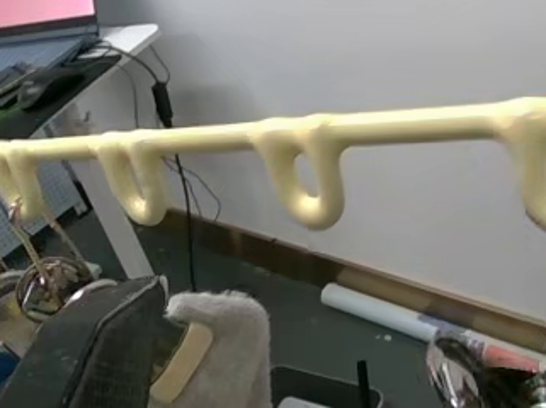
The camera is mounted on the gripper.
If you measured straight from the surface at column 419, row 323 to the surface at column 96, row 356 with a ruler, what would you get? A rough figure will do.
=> Roughly 126cm
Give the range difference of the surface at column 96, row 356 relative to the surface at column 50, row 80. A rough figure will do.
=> Roughly -91cm
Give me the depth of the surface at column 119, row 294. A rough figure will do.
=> Roughly 10cm
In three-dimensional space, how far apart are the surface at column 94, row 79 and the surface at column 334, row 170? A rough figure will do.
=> Roughly 95cm
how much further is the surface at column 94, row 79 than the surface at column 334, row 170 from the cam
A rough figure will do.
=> Roughly 89cm
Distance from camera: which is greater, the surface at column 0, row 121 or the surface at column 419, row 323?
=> The surface at column 419, row 323
